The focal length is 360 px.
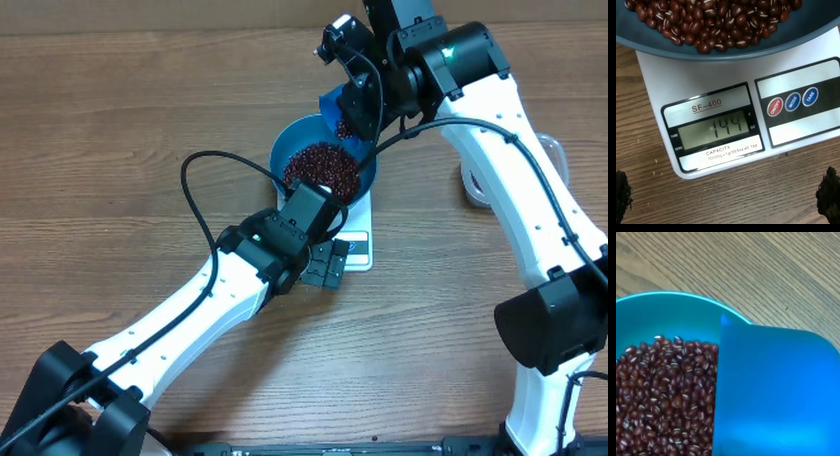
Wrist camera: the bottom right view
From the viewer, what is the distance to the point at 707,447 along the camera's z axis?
10.16 inches

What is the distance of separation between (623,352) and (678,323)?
0.163 feet

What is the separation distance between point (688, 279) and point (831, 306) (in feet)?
0.439

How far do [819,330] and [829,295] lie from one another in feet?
0.112

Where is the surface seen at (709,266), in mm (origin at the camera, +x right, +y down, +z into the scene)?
(-17, -72, 333)

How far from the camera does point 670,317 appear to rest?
0.832 ft

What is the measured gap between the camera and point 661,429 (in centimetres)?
25.8

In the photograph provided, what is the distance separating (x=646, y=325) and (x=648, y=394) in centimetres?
5.1

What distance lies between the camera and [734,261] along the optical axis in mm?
334

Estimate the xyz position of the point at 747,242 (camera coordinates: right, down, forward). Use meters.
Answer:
(0.018, -0.095, 0.337)

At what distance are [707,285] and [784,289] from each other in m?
0.071

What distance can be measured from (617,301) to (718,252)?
0.143 m

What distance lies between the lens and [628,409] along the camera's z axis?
26.1cm

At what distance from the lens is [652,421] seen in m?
0.259

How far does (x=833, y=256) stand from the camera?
1.100 ft

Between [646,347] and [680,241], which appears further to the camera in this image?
[680,241]

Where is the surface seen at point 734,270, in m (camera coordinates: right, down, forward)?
(0.006, -0.068, 0.333)

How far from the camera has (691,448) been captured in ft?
0.842

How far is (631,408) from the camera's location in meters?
0.261
